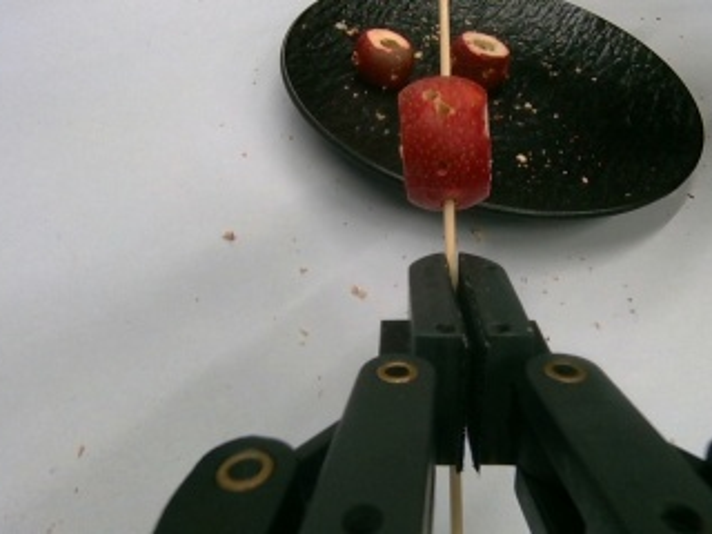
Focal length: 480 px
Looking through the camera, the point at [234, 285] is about 17.4 centimetres away.
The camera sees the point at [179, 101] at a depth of 23.8 centimetres.
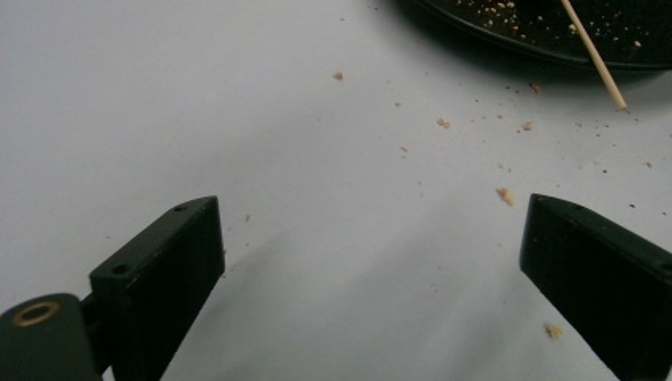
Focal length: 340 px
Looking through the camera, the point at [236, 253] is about 11.6 centimetres away.
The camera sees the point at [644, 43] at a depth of 16.7 centimetres.
